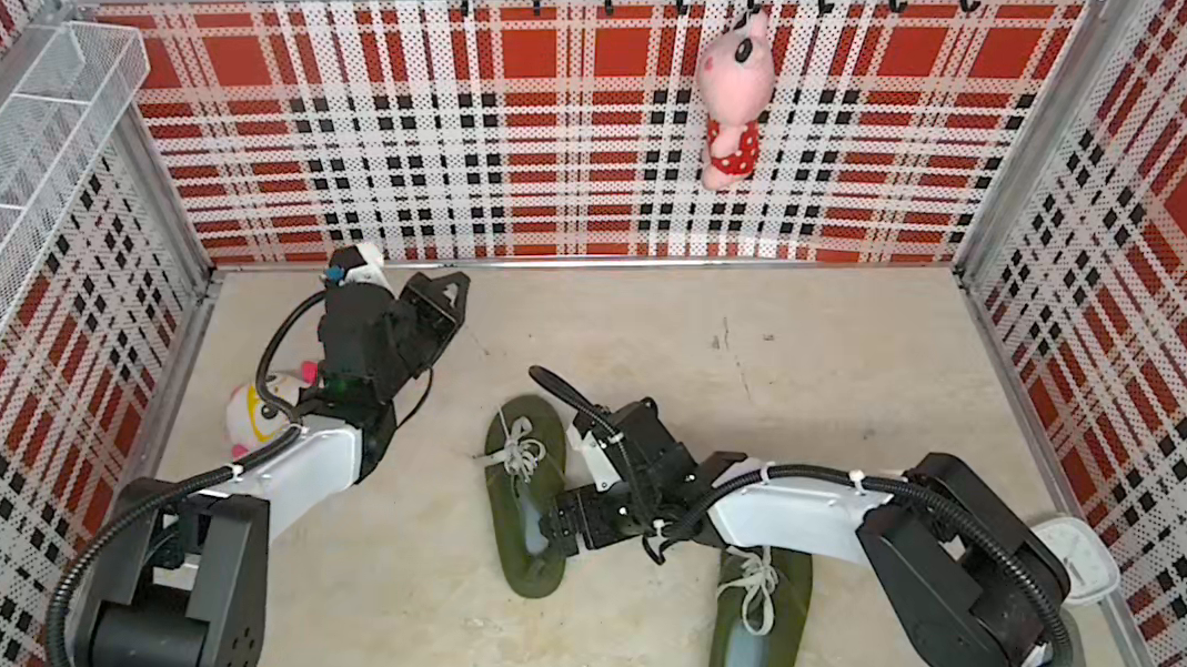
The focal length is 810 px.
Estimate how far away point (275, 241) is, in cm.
125.8
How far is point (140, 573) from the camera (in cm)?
49.0
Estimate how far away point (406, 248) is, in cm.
127.5
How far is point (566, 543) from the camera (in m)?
0.856
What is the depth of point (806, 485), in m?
0.611
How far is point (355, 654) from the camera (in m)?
0.881
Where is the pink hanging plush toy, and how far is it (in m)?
(735, 58), 0.918 m
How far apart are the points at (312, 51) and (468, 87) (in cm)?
19.5
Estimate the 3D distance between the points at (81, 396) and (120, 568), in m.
0.586
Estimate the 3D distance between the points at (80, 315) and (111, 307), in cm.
7.0
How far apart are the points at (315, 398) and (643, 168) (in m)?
0.627
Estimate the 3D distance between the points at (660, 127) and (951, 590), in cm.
76.2
